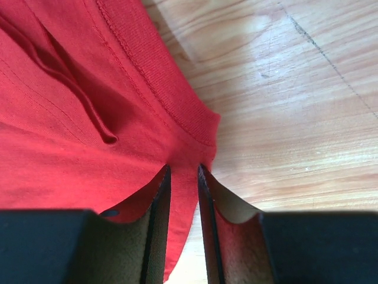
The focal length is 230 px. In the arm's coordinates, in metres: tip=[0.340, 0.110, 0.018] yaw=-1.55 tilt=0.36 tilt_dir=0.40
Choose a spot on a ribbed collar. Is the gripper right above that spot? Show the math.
Ribbed collar: pixel (159, 83)
Going straight down, the gripper lands at: (184, 171)
Error right in the image ≈ -0.013 m
Error up in the image ≈ 0.058 m
Image right, in the arm's axes = (cos(yaw), sin(yaw)) = (cos(-1.55), sin(-1.55)) = (0.021, -1.000)
Image up, in the arm's axes = (-sin(yaw), cos(yaw)) = (1.000, 0.021)
Move = error right × image right + error up × image up = -0.013 × (0.021, -1.000) + 0.058 × (1.000, 0.021) = (0.058, 0.014) m
New position = tip + move = (0.340, 0.110) + (0.058, 0.014) = (0.398, 0.124) m
Distance to move = √(0.058² + 0.014²) = 0.060 m
Lined up (within 0.02 m)? 0.060 ≥ 0.02, so no
